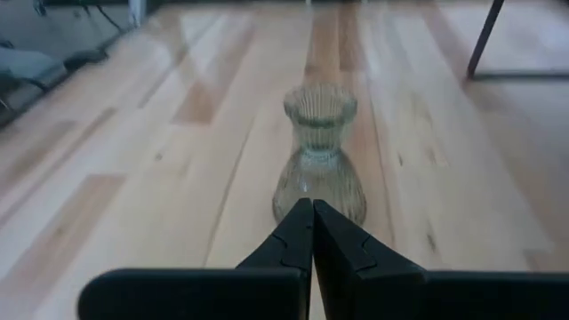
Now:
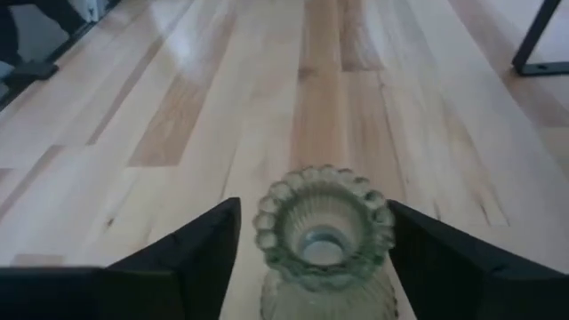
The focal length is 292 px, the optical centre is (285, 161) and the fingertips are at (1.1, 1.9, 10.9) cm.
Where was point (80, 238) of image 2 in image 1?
[137, 164]
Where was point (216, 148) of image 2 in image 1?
[240, 115]
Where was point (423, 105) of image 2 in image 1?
[399, 96]
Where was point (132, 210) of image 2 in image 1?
[175, 150]
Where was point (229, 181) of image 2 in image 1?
[250, 136]
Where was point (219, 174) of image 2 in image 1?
[242, 131]
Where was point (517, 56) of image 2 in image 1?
[470, 64]
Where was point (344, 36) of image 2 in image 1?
[342, 47]
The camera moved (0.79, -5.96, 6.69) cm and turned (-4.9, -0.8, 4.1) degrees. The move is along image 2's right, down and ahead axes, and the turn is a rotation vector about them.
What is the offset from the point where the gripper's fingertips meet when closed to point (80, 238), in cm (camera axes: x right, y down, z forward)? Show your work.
In image 1: (137, 164)
Lens distortion: small
Without the rotation = (137, 164) rotated by (4.9, 0.8, -4.1) degrees = (142, 149)
Parallax in y = 149 − 238 = -89 px
Pixels from centre = 149 − 161 = -12 px
Depth = (focal length × move down − pixels from centre × move ahead) / parallax = (292 × (-5.96) − (-12) × 6.69) / (-89) = (-1740.32 − (-80.28)) / (-89) = -1660.04 / (-89) = 18.7 cm
Right of the camera ≈ -13.3 cm
Down from the camera ≈ 5.0 cm
From the fingertips = (right, down, depth) − fingertips = (-13.3, 5.0, 18.7) − (1.1, 1.9, 10.9) = (-14.4, 3.1, 7.8) cm
Between the fingers? no
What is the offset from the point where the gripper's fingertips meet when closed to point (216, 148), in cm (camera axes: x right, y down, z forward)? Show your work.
In image 1: (240, 115)
Lens distortion: small
Without the rotation = (240, 115) rotated by (4.9, 0.8, -4.1) degrees = (239, 92)
Parallax in y = 92 − 148 = -56 px
Pixels from centre = 92 − 161 = -69 px
Depth = (focal length × move down − pixels from centre × move ahead) / parallax = (292 × (-5.96) − (-69) × 6.69) / (-56) = (-1740.32 − (-461.61)) / (-56) = -1278.71 / (-56) = 22.8 cm
Right of the camera = (x − centre x) × depth / focal length = (216 − 285) × 22.8 / 292 = -5.4 cm
Down from the camera = (y − centre y) × depth / focal length = (148 − 161) × 22.8 / 292 = -1.0 cm
From the fingertips = (right, down, depth) − fingertips = (-5.4, -1.0, 22.8) − (1.1, 1.9, 10.9) = (-6.5, -2.9, 11.9) cm
Between the fingers? no
